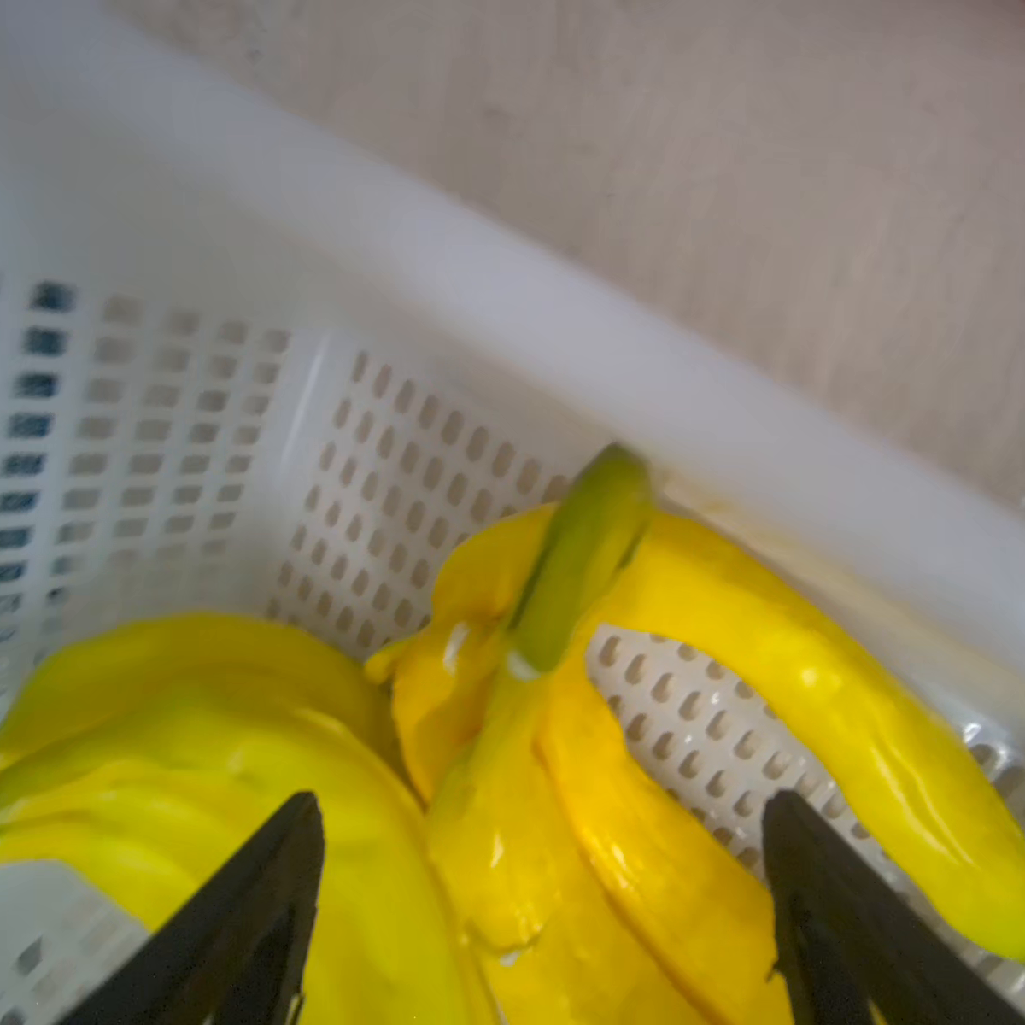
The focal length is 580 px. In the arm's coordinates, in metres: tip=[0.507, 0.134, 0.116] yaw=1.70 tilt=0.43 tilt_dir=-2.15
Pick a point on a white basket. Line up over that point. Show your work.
White basket: at (175, 368)
Spot straight below the gripper: (647, 625)
Gap right in the image ≈ -0.134 m
Gap up in the image ≈ 0.073 m
Image right, in the arm's axes = (cos(yaw), sin(yaw)) = (cos(1.70), sin(1.70)) = (-0.129, 0.992)
Image up, in the arm's axes = (-sin(yaw), cos(yaw)) = (-0.992, -0.129)
Move = gap right × image right + gap up × image up = -0.134 × (-0.129, 0.992) + 0.073 × (-0.992, -0.129) = (-0.055, -0.142) m
Target = tip + move = (0.507, 0.134) + (-0.055, -0.142) = (0.452, -0.008) m
Distance to move = √((-0.055)² + (-0.142)²) = 0.152 m
Already lined up (within 0.02 m)? 0.152 ≥ 0.02, so no
